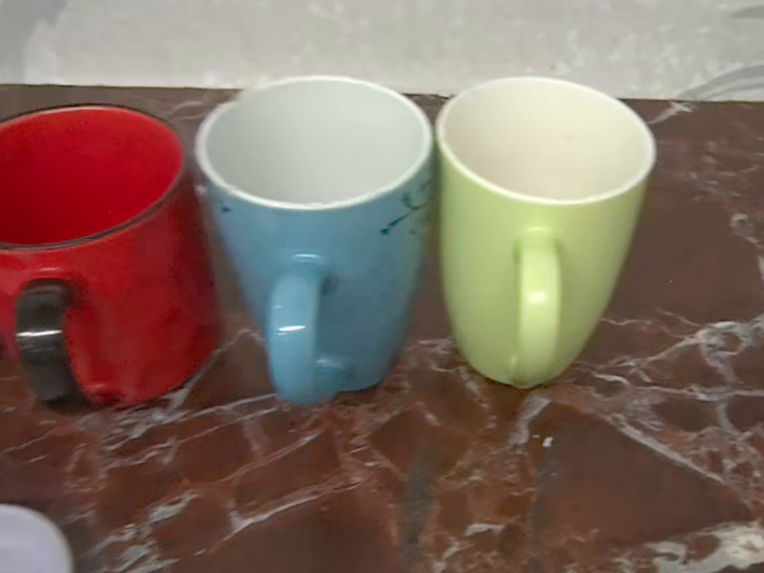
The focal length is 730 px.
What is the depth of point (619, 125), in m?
0.29
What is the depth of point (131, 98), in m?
0.46
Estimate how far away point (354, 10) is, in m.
0.49
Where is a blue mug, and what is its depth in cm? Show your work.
Location: (314, 228)
Opposite edges: (230, 261), (429, 203)
Apparent size = √((429 - 230)² + (261 - 203)²) = 207 px
True size ≈ 7.3 cm
Depth = focal length × true size / apparent size = 730 × 7.3 / 207 = 25.7 cm
